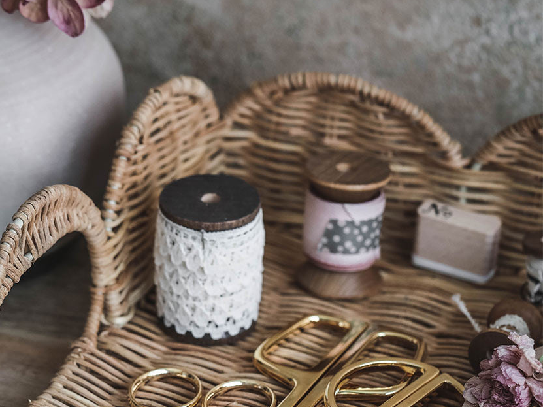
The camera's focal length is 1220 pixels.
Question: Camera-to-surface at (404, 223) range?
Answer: 27.5 in

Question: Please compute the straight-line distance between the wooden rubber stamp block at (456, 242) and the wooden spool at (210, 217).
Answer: 6.0 in

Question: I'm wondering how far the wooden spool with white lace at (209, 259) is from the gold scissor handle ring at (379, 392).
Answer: 4.1 in

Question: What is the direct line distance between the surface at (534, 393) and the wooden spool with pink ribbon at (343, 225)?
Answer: 6.1 in

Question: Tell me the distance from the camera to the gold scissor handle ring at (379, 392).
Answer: 22.5 in

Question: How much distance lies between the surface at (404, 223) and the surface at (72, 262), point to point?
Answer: 7.7 in

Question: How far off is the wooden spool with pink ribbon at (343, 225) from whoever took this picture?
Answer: 25.3 in

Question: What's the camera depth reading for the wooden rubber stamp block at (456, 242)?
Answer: 26.2 in

